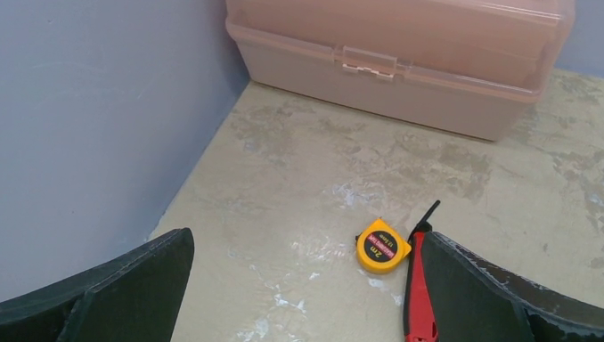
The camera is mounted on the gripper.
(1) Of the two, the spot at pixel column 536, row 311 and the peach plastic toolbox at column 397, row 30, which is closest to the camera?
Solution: the spot at pixel column 536, row 311
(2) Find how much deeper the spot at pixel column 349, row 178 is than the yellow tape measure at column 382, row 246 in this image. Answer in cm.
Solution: 7.7 cm
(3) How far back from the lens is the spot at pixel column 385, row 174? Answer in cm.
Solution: 53.1 cm
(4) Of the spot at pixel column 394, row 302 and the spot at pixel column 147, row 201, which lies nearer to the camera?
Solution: the spot at pixel column 394, row 302
